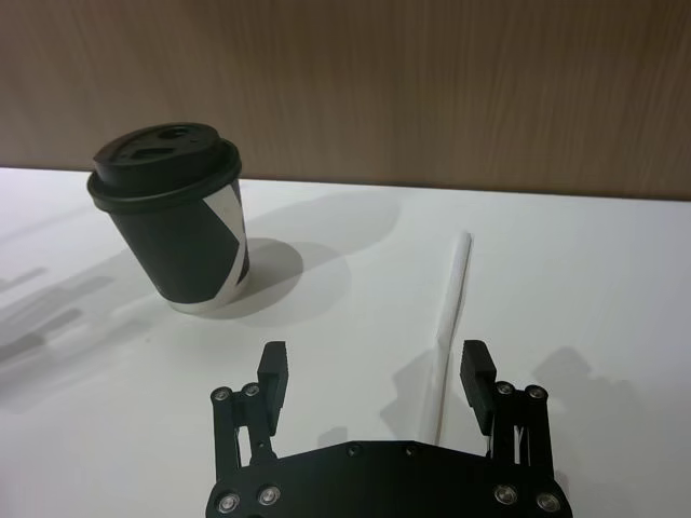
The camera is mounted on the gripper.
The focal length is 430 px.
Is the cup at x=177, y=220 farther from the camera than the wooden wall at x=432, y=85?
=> no
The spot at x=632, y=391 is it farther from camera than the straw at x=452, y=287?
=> no
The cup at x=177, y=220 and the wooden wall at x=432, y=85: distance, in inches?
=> I'd say 9.3 inches.
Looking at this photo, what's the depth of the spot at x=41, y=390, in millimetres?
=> That's 250 millimetres.
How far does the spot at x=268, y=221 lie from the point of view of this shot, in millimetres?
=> It's 387 millimetres away.
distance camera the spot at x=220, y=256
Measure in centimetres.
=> The depth is 26.8 centimetres.
